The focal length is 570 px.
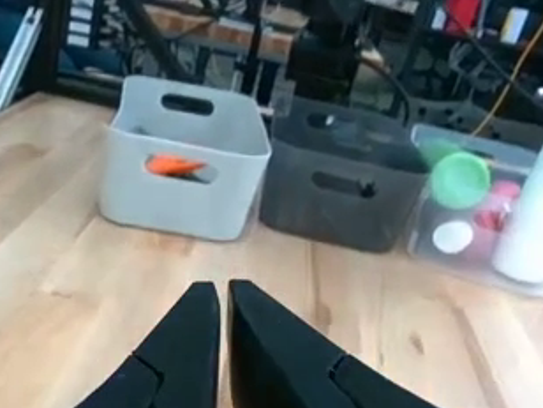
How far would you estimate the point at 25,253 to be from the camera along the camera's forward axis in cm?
39.5

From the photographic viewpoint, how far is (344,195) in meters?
0.50

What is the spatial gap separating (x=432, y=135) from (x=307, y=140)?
18.4 centimetres

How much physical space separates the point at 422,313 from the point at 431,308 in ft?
0.05

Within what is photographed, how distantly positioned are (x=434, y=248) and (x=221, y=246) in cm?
19.5

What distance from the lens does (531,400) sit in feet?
1.30

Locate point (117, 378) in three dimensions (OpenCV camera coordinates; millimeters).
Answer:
(-18, 21, 67)

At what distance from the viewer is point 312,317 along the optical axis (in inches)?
16.51

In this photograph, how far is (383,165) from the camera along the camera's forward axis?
498mm

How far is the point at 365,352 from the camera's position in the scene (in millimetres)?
397

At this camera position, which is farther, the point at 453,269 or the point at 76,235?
the point at 453,269

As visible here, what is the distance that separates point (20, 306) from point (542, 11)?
4.57 m

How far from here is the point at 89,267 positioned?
0.40 meters

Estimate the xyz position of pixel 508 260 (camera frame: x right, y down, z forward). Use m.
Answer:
(0.203, 0.049, 0.534)

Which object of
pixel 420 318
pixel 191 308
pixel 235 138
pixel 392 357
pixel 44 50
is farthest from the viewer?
pixel 44 50

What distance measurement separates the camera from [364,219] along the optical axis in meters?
0.51

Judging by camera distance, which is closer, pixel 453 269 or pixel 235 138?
pixel 453 269

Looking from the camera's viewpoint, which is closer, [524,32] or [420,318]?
[420,318]

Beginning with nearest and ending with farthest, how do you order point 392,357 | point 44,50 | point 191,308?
point 191,308 → point 392,357 → point 44,50

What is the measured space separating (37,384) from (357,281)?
27.2 cm

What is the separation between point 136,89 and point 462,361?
401 mm

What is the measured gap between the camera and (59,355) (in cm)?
31.5

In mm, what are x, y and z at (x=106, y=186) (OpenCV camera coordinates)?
(-135, -15, 455)
